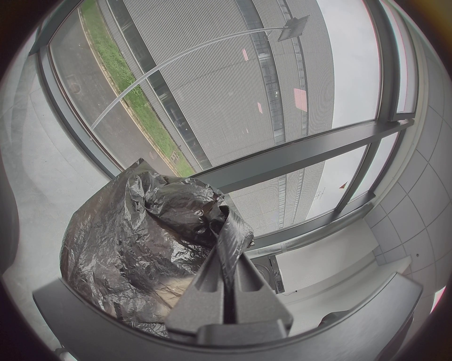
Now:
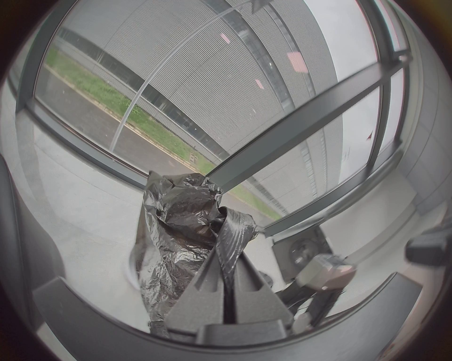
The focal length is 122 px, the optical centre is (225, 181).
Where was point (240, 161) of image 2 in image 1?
[217, 173]
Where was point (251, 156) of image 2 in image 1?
[229, 172]
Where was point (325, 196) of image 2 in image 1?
[291, 227]
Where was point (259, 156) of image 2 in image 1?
[236, 175]
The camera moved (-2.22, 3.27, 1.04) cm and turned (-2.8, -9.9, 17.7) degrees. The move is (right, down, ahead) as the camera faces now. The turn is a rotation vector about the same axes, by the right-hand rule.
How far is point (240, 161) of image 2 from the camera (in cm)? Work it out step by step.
In image 1: (217, 173)
Lens distortion: small
With the camera's turn undone = (217, 173) rotated by (2.8, 9.9, -17.7) degrees = (235, 167)
Shift in y = 167 − 161 = 6 px, too small to triangulate
Depth ≈ 66.4 cm
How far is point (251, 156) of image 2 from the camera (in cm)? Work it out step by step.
In image 1: (229, 172)
Lens distortion: small
With the camera's turn undone = (229, 172) rotated by (2.8, 9.9, -17.7) degrees = (246, 162)
Shift in y = 162 − 156 = 6 px, too small to triangulate
Depth ≈ 62.4 cm
